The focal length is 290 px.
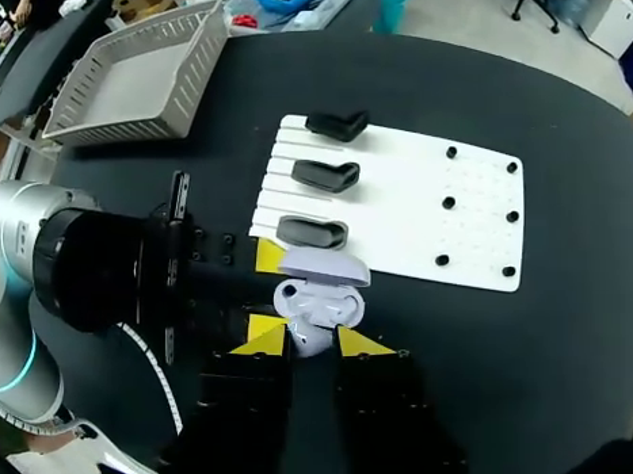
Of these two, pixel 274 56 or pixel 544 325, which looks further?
pixel 274 56

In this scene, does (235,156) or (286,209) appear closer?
(286,209)

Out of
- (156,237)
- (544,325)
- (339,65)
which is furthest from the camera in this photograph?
(339,65)

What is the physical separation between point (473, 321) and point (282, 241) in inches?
8.69

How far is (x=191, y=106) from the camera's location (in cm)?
34.1

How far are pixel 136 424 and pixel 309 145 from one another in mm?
451

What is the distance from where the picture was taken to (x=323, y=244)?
261mm

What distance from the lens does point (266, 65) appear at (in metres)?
0.36

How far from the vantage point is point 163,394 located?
0.29m

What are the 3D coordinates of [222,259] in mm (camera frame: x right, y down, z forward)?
(-58, 14, 171)

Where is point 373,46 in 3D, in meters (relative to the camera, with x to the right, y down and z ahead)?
(0.083, -0.273, 0.340)

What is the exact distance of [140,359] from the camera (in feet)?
0.98

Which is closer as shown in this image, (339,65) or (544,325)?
(544,325)

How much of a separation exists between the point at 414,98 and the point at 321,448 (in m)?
0.43

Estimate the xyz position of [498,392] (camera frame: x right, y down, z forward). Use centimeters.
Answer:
(20.4, 17.9, 24.0)

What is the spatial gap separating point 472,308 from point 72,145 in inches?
27.36

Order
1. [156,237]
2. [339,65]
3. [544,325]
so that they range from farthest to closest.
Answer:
[339,65]
[544,325]
[156,237]

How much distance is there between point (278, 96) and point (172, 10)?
0.28 m

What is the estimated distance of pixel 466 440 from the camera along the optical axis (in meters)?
0.23

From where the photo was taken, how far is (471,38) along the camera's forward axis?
1.18 m

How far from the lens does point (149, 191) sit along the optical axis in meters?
0.34

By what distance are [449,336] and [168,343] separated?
0.847 feet

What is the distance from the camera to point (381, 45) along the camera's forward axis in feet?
1.11
